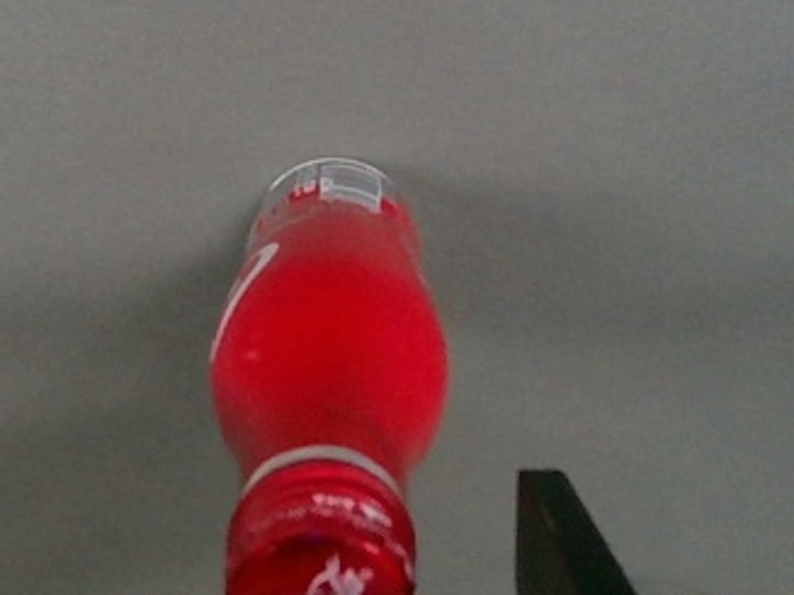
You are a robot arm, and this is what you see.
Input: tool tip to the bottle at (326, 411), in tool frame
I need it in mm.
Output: 16 mm to the right, 13 mm up, 0 mm forward
